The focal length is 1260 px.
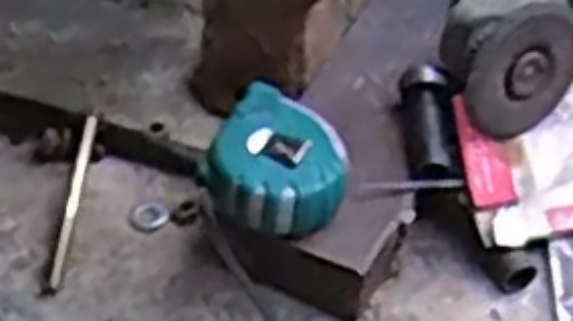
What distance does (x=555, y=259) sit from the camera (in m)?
0.864

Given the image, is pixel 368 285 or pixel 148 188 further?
pixel 148 188

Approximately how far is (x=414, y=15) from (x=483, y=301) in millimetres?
251

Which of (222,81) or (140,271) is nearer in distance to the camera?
(140,271)

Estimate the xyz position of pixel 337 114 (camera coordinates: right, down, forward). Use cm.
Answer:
(3.7, -3.4, 91.5)

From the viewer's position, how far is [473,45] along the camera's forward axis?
0.848m

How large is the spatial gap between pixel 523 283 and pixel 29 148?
375 millimetres

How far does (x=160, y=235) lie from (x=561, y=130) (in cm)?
29.1

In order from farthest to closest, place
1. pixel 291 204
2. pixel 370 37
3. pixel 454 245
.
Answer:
pixel 370 37 → pixel 454 245 → pixel 291 204

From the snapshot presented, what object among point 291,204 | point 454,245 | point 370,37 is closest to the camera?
point 291,204

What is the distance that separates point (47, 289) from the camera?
2.780 ft

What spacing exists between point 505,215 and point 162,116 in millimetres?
281

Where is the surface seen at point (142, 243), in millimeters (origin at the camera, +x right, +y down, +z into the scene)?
(-101, 58, 885)

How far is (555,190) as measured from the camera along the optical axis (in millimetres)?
862

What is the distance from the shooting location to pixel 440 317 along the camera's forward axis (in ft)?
2.764

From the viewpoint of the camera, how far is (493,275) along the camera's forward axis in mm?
859

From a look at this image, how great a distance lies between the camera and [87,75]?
1.024 metres

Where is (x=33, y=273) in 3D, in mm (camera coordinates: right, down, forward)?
(-170, 76, 856)

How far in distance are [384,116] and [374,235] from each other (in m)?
0.120

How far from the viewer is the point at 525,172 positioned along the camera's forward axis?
866mm

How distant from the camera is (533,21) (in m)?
0.828

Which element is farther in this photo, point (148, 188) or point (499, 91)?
point (148, 188)

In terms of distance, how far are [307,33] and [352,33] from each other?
0.051m
